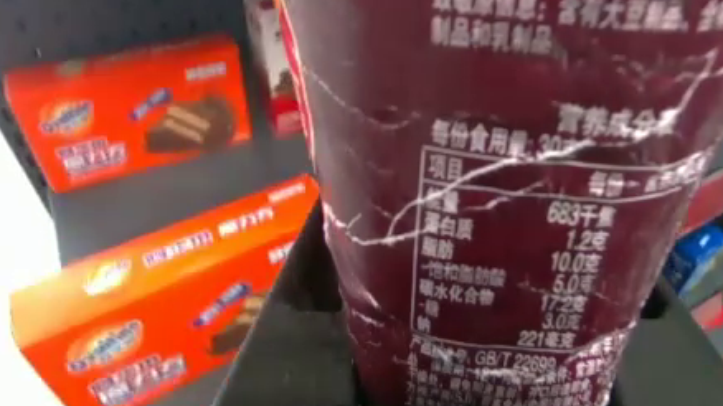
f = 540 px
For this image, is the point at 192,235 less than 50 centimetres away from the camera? yes
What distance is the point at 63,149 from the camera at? ~47.2 centimetres
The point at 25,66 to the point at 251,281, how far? ~27.4 centimetres
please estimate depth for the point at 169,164 ~53.5 centimetres
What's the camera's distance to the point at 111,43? ~48.2 centimetres
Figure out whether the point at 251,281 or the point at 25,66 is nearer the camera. the point at 251,281
